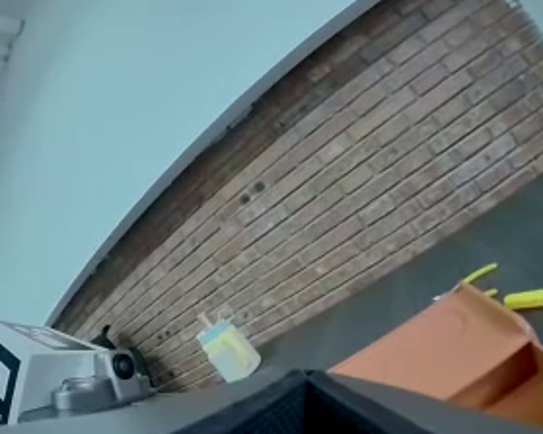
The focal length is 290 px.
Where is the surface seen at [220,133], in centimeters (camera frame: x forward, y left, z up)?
(104.8, 18.5, 30.2)

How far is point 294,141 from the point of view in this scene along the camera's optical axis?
0.957m

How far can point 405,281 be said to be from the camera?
62.5 centimetres

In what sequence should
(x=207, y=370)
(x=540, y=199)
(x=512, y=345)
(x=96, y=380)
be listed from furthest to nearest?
(x=207, y=370) > (x=540, y=199) > (x=512, y=345) > (x=96, y=380)

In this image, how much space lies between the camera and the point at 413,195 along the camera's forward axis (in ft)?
2.759

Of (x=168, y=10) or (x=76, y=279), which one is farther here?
(x=76, y=279)

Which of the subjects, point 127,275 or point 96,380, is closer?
point 96,380

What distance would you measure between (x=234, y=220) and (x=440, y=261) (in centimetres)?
72.0

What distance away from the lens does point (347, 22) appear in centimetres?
77.6

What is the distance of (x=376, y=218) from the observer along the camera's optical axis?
2.933 ft

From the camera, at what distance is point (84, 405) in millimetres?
129

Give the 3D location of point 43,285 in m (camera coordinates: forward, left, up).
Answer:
(1.451, 1.298, -0.366)

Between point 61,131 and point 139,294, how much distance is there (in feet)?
2.730

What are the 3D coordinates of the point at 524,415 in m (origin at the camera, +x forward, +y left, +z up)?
(0.162, -0.208, -0.167)

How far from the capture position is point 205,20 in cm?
86.6

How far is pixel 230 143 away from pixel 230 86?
21.8 cm

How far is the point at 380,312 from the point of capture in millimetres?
572

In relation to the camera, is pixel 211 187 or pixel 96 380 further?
pixel 211 187

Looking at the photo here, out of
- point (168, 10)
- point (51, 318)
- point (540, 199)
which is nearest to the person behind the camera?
point (540, 199)

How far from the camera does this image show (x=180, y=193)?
3.776 feet

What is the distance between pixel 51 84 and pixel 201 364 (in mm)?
1486

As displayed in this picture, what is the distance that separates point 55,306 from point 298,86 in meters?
1.669

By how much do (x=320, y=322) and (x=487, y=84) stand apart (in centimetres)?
86.8
